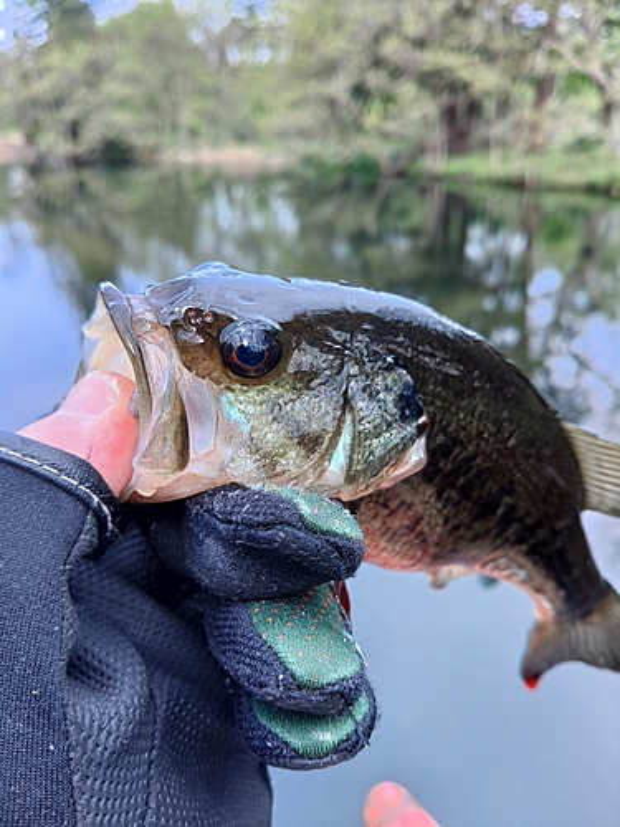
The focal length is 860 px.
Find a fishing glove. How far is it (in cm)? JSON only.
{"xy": [278, 617], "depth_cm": 18.8}
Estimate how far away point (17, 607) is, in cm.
16.4
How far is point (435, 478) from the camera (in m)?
0.224
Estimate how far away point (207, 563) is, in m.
0.187
